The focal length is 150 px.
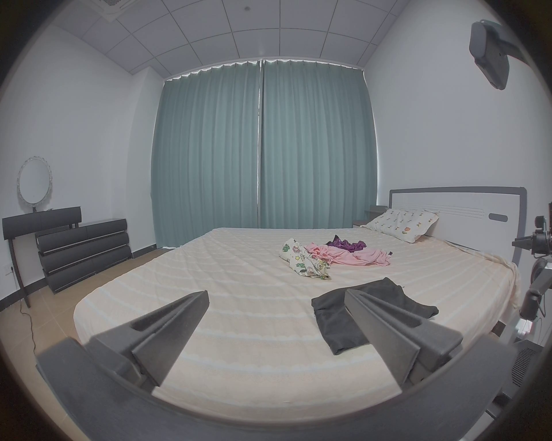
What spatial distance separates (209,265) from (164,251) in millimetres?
1841

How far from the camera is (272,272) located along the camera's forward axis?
0.598 m

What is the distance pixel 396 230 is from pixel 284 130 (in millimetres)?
1689

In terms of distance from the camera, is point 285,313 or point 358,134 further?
point 358,134

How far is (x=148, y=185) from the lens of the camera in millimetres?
1773

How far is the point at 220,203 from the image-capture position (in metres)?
1.880

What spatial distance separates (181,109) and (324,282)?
274.4 cm

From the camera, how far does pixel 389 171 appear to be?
1.507 metres

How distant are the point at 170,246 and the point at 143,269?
70.91 inches

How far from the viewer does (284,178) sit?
1824 millimetres

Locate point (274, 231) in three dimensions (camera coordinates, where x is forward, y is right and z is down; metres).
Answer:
(1.438, -0.004, 0.100)

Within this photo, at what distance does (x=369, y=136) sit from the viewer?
1.715 meters

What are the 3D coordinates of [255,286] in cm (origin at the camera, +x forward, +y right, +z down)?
(48.7, -7.0, 22.8)

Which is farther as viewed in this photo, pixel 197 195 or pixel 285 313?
pixel 197 195

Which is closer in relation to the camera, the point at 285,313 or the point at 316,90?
the point at 285,313

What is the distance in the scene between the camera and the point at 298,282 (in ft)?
1.712

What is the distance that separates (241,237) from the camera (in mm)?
1176

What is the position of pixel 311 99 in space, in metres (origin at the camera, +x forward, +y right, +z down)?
(1.671, 0.502, -1.674)

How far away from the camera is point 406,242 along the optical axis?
0.912 metres

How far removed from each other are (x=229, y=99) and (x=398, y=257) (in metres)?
2.524

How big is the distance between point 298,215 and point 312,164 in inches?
26.64
